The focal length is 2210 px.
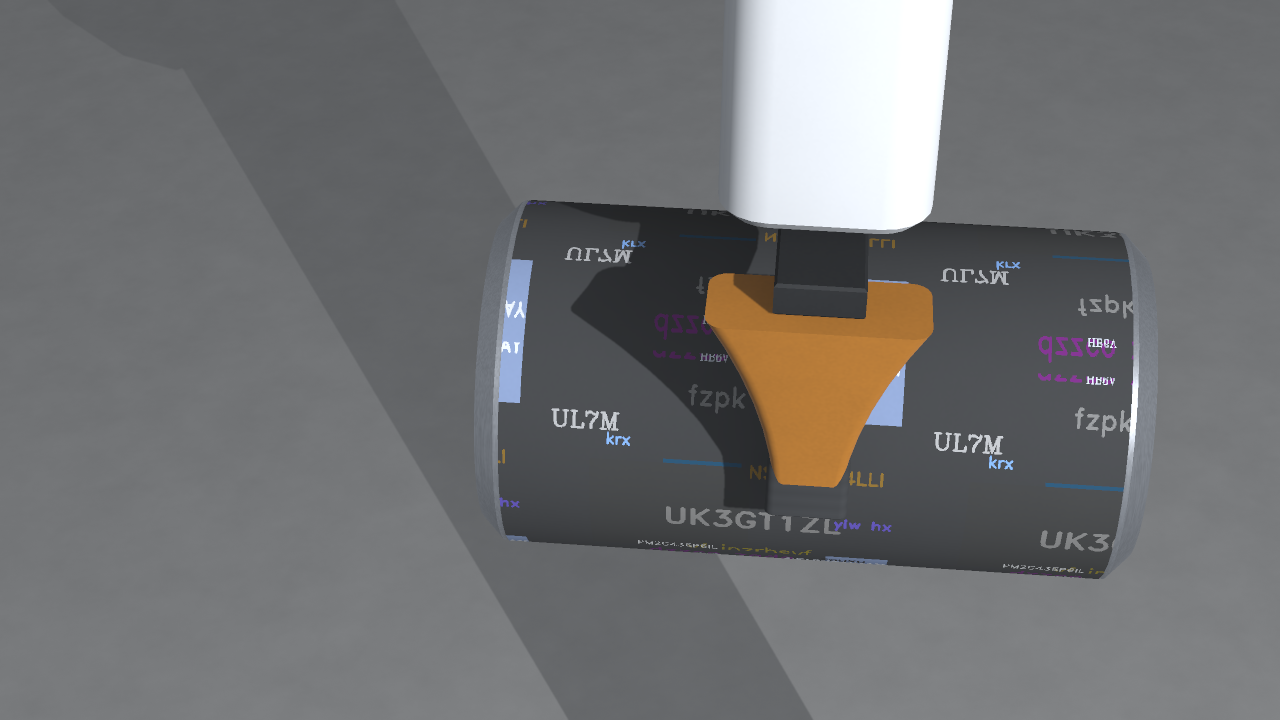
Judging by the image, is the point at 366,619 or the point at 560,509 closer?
the point at 560,509

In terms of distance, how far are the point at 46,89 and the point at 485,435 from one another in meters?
2.760

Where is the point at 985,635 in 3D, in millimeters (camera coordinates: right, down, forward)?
(315, 251, 2020)

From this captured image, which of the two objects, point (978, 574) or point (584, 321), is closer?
point (584, 321)

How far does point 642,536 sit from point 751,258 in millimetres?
56

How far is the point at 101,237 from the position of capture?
2.686 meters

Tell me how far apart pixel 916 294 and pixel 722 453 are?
0.052 m

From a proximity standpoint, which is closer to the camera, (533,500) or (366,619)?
(533,500)

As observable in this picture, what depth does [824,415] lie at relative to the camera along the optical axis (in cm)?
37.1

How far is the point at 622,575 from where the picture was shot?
6.940ft

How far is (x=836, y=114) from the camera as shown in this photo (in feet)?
1.164

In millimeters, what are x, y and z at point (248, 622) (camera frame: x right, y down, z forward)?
(-369, 247, 2086)

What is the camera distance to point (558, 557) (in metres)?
2.142

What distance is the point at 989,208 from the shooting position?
2.637m

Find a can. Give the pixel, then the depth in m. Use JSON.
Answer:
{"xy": [932, 463], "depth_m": 0.394}

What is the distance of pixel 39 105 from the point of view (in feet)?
9.784

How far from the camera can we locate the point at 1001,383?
15.40 inches

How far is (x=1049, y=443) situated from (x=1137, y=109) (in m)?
2.514
